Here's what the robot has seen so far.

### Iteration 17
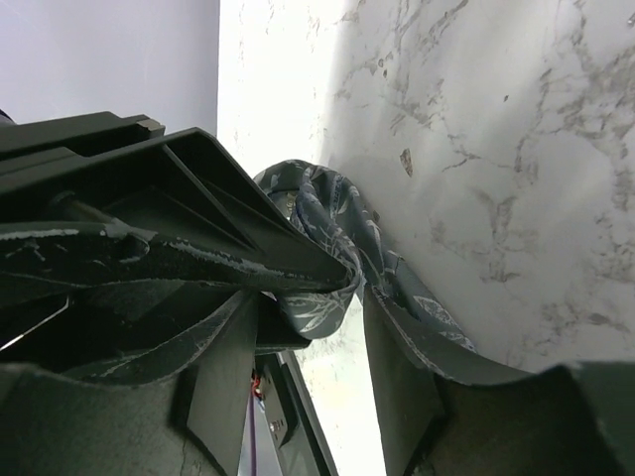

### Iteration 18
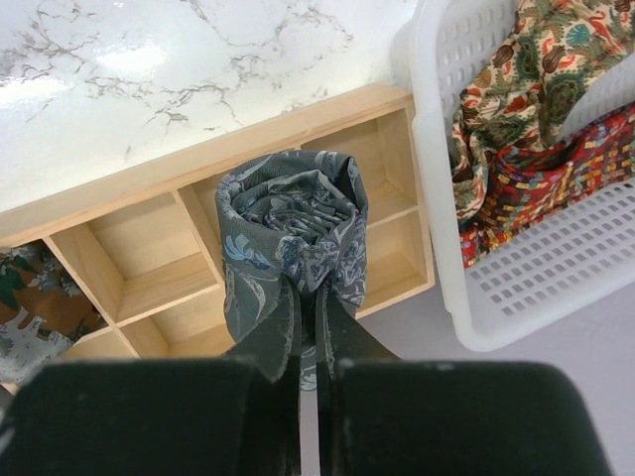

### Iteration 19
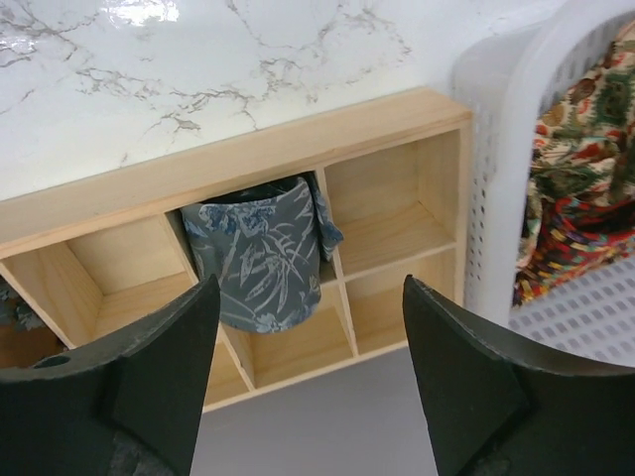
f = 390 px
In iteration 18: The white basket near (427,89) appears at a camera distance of 18.2 centimetres.
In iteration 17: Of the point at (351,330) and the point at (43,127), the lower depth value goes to the point at (43,127).
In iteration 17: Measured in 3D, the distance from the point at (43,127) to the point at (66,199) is 3.2 centimetres.
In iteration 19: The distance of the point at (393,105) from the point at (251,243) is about 11.2 centimetres.
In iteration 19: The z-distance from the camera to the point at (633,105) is 21.2 centimetres.
